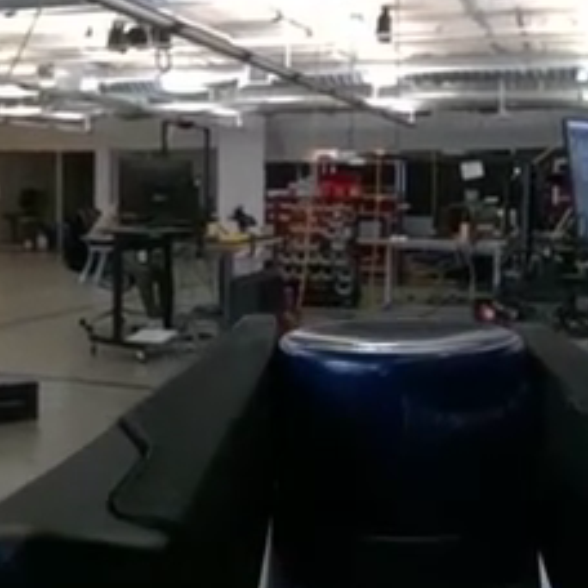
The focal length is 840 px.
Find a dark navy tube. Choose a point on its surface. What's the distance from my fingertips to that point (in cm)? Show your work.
Where the fingertips would meet: pixel (397, 374), depth ≈ 11.0 cm
Dark navy tube: pixel (398, 493), depth ≈ 8.5 cm
Ahead = object depth − fingertip depth = 8.5 − 11.0 = -2.5 cm
Right of the fingertips ≈ -0.2 cm
Down from the fingertips ≈ 0.8 cm
Distance = √(ahead² + right² + down²) = √((-2.5)² + (-0.2)² + 0.8²) = 2.6 cm
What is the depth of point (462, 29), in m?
5.79
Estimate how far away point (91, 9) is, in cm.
566.8
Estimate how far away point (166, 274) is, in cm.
624.9
